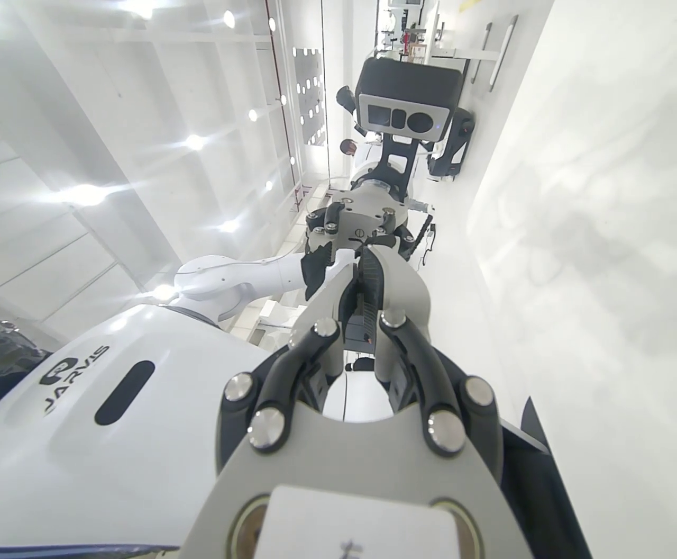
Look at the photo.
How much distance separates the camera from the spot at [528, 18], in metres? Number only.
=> 1.65
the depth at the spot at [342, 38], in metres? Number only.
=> 5.33
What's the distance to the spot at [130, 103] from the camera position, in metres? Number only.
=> 3.38
